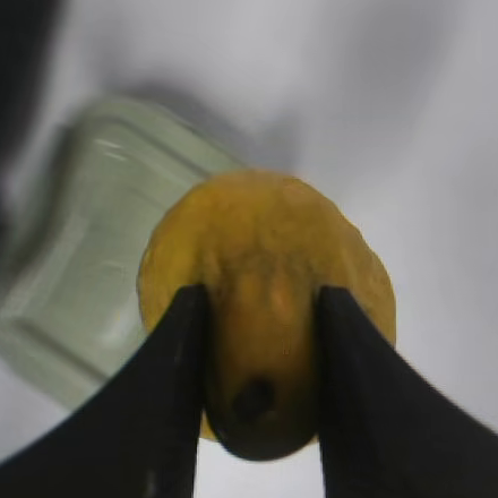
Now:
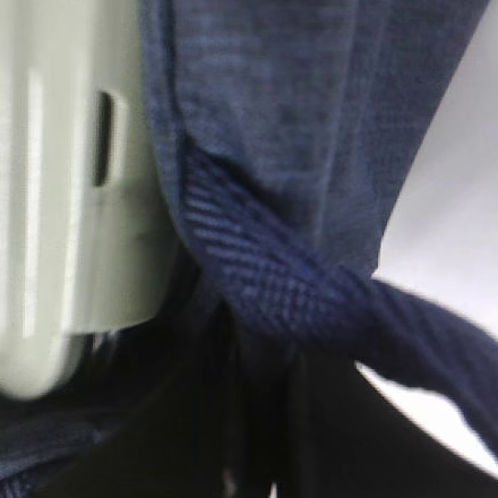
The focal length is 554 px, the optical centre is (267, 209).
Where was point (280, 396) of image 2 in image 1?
on the gripper
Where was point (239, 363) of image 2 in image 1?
on the gripper
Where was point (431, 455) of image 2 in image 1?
on the gripper
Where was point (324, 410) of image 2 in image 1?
on the gripper
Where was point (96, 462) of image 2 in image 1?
on the gripper
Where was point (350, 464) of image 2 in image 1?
on the gripper
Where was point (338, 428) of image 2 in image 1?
on the gripper
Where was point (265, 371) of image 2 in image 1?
on the gripper
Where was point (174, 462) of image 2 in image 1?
on the gripper
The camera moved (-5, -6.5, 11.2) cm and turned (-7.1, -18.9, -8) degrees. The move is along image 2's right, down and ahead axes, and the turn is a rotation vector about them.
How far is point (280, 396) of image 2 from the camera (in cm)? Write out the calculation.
Match in image 1: it moves with the camera, so can't triangulate
Estimated depth: about 8.6 cm
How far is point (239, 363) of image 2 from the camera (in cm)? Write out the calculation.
Match in image 1: it moves with the camera, so can't triangulate
Estimated depth: about 8.6 cm
